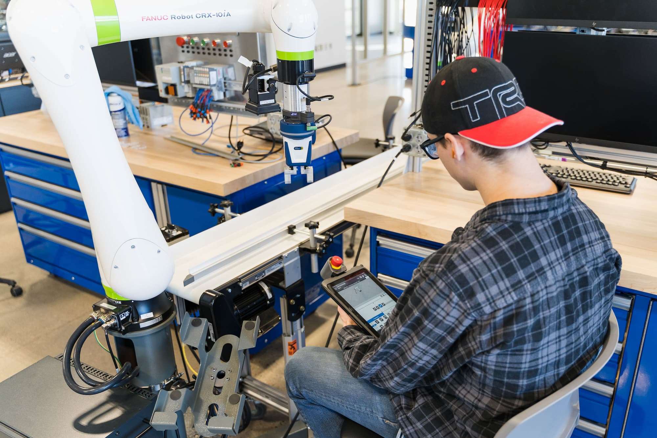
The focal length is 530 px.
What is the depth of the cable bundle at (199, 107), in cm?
241.2
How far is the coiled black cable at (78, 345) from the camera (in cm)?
129.8
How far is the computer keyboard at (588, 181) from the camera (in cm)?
185.6
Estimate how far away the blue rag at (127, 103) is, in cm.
268.2
